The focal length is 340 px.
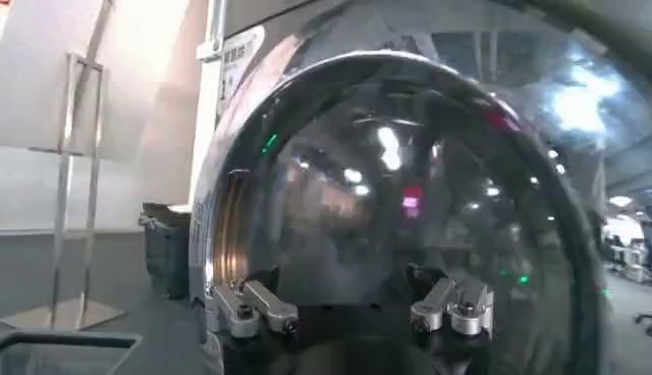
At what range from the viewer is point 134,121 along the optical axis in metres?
1.562

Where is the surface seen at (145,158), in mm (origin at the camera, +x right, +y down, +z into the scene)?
(-1710, -329, 3101)

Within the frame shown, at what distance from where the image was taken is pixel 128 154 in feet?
5.215

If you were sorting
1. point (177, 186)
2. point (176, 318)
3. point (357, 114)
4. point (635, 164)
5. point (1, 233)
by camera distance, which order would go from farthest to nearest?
1. point (177, 186)
2. point (1, 233)
3. point (176, 318)
4. point (357, 114)
5. point (635, 164)

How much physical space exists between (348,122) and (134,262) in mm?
2408

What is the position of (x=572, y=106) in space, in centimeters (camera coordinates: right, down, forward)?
(16.5, -6.0, 22.8)

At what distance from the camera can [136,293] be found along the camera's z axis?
1708mm

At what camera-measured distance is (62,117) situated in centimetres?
128.7

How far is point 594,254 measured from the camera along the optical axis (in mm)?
218

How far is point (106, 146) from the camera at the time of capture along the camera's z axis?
1.478 m

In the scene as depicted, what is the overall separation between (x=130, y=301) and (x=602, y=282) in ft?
6.074

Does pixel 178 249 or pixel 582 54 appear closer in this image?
pixel 582 54

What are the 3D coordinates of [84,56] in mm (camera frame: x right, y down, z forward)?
(-951, -530, 1288)

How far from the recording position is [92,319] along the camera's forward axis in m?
1.345

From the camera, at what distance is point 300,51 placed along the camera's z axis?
36.8cm

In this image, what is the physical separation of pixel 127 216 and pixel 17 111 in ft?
6.851

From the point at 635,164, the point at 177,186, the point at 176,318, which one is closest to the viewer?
the point at 635,164

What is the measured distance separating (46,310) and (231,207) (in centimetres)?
146.9

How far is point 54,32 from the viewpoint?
1183mm

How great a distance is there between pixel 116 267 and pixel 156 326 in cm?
99.1

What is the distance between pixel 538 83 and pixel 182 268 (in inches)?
69.06

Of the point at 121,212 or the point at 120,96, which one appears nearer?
the point at 120,96

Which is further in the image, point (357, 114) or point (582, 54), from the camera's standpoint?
point (357, 114)
